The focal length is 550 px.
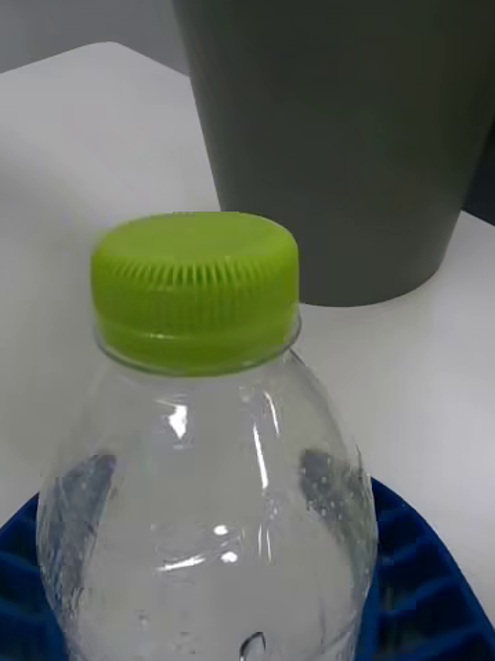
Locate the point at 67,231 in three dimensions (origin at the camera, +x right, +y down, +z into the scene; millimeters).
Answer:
(-148, -81, 434)

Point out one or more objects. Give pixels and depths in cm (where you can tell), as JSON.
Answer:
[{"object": "bottle", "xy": [209, 522]}, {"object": "gray bin", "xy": [343, 93], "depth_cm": 23.9}]

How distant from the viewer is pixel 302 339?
1.103 feet

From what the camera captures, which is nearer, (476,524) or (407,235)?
(476,524)

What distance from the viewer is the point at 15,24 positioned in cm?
140.3

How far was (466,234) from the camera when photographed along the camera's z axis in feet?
1.296

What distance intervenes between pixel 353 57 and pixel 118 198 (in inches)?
11.14

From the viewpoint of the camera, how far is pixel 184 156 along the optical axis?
504 millimetres

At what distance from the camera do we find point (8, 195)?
18.88 inches

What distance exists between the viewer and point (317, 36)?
22.2cm

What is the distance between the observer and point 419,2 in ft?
0.687

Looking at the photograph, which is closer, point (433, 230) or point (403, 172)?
point (403, 172)

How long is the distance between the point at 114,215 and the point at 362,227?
0.230 meters

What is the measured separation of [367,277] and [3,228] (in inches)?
11.95

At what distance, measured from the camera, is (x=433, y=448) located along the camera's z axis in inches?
11.05

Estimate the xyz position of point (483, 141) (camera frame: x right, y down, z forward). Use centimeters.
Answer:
(13.1, -10.6, 30.6)

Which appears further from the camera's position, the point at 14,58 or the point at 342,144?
the point at 14,58

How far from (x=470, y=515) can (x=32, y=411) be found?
0.771ft
